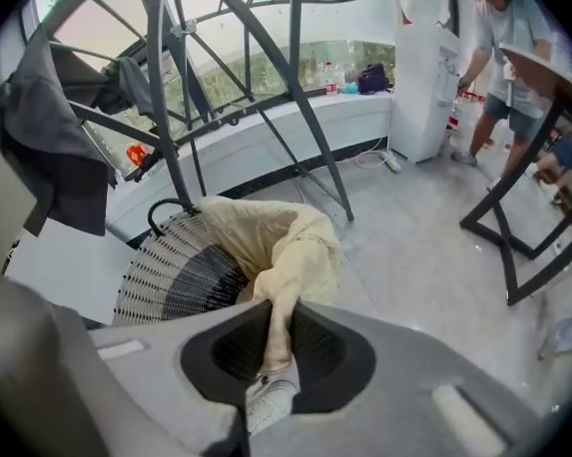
The image puts the point at [190, 184] at a depth of 757 millimeters.
The image puts the point at [349, 218] at a depth of 658 millimeters.
The image puts the point at [149, 271] at a depth of 290 millimeters.
The image puts the round woven laundry basket near [167, 273] at a depth of 333 millimeters.
The image puts the point at [378, 268] at a depth of 525 millimeters.
The image puts the point at [412, 168] at a depth of 776 millimeters.
